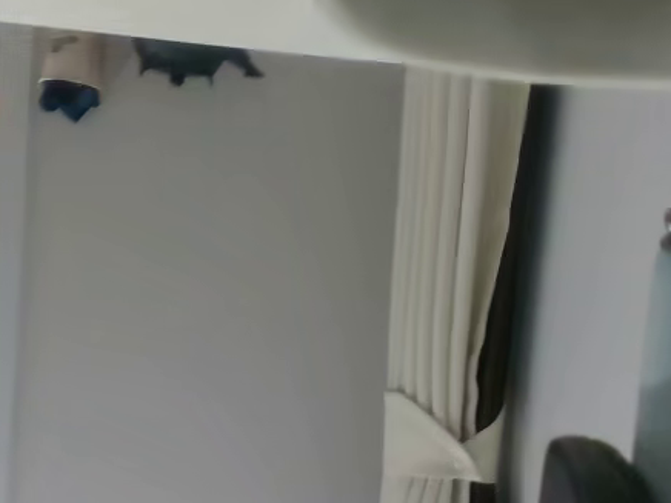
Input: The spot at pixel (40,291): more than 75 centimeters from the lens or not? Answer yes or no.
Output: yes
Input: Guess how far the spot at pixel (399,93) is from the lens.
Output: around 153 centimeters
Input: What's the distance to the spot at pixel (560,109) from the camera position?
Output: around 111 centimeters
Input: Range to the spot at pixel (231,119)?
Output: around 152 centimeters
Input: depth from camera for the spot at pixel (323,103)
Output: around 153 centimeters
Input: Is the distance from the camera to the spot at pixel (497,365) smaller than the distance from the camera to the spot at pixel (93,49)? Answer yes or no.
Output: yes
